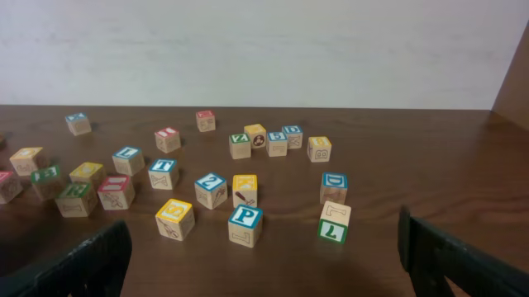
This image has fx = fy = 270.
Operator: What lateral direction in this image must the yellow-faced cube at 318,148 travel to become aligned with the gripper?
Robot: left
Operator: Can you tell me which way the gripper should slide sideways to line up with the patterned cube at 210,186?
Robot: left
